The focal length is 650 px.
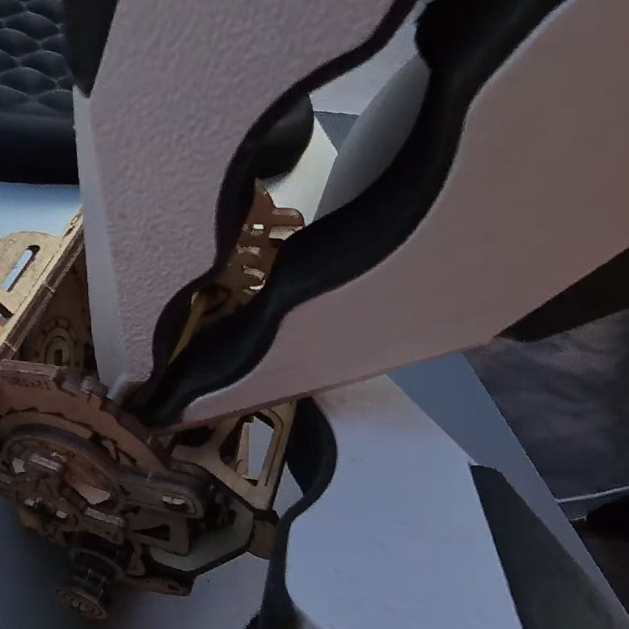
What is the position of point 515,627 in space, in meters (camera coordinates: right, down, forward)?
(0.020, 0.034, 0.074)

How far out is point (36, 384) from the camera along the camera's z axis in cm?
9.7

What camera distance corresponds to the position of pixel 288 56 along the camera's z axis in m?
0.069

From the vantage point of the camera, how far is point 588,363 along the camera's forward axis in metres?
0.315

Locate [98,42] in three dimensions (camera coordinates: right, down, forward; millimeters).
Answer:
(-23, -29, 68)

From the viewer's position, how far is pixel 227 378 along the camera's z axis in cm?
9.5

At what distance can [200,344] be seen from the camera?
104 mm

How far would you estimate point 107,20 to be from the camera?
67mm

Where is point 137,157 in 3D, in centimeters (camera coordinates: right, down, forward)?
(-2.1, -1.8, 7.6)

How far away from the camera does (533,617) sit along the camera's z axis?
7.6 cm

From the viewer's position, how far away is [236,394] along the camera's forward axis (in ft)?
0.316

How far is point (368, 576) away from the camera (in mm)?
76
